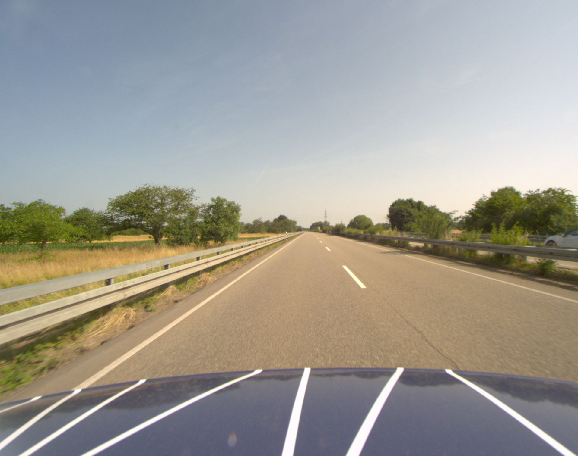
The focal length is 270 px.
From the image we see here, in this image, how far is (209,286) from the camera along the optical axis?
9085 millimetres

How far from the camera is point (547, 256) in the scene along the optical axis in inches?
287

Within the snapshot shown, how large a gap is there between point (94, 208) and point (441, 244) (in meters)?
71.9

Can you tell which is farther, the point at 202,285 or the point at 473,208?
the point at 473,208

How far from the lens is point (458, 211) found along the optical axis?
1389 cm

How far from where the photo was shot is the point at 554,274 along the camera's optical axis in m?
7.11

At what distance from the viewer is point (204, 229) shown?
114 ft

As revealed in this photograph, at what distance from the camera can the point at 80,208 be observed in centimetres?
6255

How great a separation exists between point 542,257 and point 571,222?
98.3 feet

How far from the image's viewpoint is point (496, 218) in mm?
37194

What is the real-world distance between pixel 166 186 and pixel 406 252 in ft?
104

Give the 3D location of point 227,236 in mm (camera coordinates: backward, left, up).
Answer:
(-35092, 7512, -1045)

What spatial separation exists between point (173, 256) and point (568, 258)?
80.1ft

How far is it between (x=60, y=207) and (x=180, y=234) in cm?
1095

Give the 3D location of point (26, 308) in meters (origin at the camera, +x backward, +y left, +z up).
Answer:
(-3.70, 3.29, -1.02)

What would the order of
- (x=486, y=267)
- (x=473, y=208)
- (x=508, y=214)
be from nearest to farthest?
(x=486, y=267), (x=508, y=214), (x=473, y=208)

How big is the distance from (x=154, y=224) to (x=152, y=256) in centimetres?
2056

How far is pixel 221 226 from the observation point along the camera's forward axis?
34248 mm

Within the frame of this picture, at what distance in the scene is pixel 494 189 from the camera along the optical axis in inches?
1742

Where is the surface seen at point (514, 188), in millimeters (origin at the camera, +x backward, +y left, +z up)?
(-43284, -37791, 6525)

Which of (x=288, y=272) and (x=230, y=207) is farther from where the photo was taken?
(x=230, y=207)

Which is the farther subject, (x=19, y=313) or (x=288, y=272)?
(x=288, y=272)

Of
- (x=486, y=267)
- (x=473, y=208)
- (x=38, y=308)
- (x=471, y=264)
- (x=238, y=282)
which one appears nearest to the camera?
(x=38, y=308)
